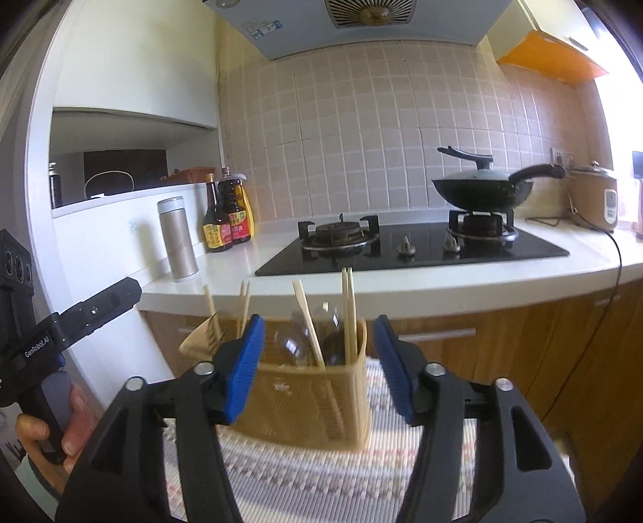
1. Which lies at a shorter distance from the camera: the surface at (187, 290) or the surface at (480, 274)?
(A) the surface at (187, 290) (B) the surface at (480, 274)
(B) the surface at (480, 274)
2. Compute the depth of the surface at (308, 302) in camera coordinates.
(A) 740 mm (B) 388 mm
(B) 388 mm
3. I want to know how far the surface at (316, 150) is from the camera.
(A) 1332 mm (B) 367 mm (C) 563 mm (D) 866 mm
(D) 866 mm
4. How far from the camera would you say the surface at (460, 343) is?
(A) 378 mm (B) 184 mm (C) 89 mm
(A) 378 mm
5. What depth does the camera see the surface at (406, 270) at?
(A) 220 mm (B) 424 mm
(B) 424 mm
